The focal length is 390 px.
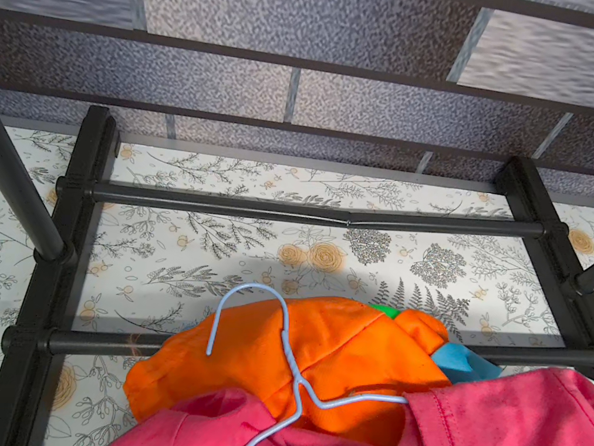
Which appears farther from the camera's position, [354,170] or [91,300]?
[354,170]

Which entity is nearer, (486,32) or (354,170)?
(486,32)

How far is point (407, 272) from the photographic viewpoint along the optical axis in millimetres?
464

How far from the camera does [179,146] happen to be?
522mm

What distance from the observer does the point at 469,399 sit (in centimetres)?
25.5

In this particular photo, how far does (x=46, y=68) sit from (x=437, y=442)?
53.3 cm

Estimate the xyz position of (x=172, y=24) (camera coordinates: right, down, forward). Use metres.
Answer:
(-0.133, -0.195, 0.440)

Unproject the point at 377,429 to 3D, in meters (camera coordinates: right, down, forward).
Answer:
(0.052, 0.126, 0.247)

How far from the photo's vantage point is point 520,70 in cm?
49.1

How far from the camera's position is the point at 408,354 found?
274 mm

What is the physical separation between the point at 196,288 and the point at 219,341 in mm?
144

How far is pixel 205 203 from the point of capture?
0.435 m

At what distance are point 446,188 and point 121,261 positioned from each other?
0.425 m

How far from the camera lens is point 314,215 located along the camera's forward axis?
45.8cm

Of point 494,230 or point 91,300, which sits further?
point 494,230

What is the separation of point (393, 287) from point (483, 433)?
0.704 feet

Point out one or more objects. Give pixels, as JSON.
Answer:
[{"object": "hanger", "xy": [297, 381]}]

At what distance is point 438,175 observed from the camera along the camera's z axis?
606mm
